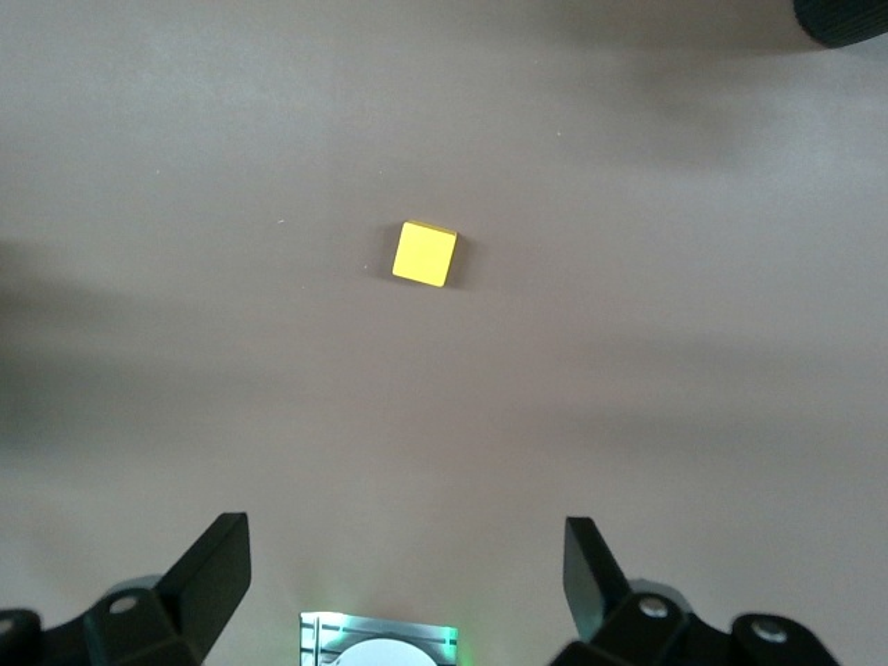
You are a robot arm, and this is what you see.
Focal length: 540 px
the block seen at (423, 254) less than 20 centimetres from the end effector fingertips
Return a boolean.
False
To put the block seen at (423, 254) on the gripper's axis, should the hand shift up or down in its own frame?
Up
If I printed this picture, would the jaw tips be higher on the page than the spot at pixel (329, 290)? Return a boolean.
False
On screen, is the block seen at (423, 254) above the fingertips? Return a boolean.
True
